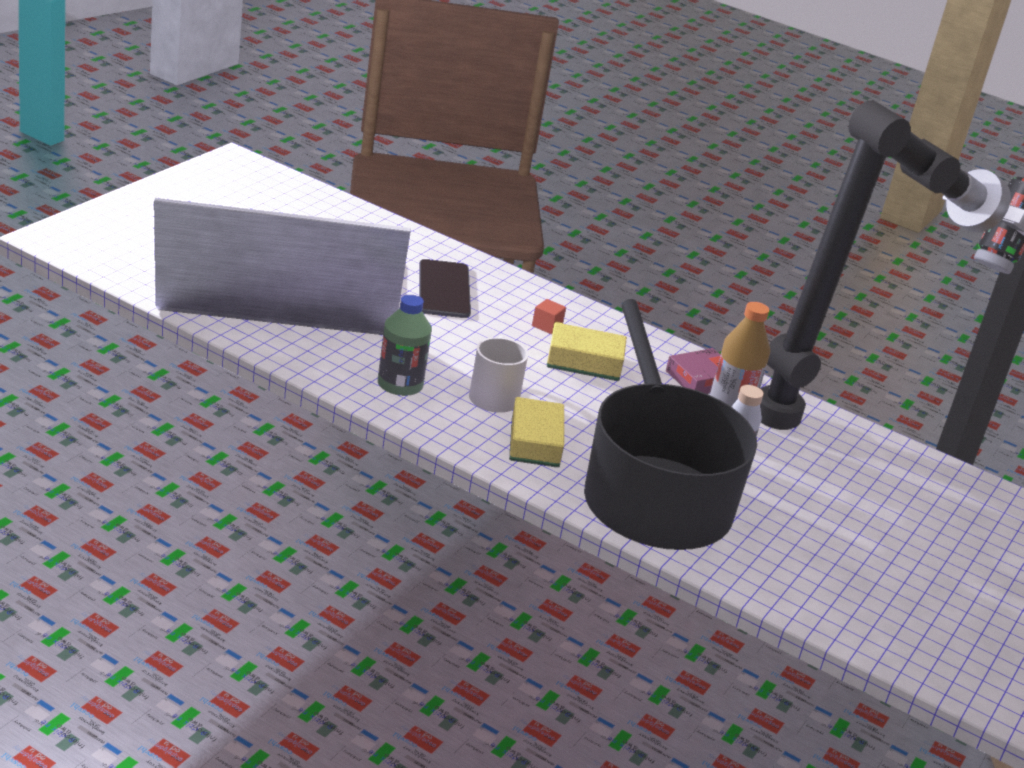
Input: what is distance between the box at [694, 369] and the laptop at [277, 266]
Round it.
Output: 60 cm
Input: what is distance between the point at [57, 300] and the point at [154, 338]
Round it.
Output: 28 cm
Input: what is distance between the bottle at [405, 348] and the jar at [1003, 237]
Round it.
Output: 87 cm
